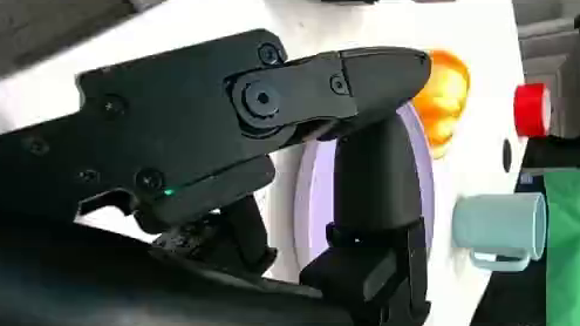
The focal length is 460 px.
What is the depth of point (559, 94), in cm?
208.7
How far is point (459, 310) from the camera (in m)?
0.59
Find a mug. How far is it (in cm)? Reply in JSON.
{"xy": [500, 228], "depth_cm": 52.3}
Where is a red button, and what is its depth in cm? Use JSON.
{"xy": [531, 110], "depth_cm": 78.7}
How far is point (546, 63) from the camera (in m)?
2.10
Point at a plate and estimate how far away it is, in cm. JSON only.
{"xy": [323, 180], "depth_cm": 30.8}
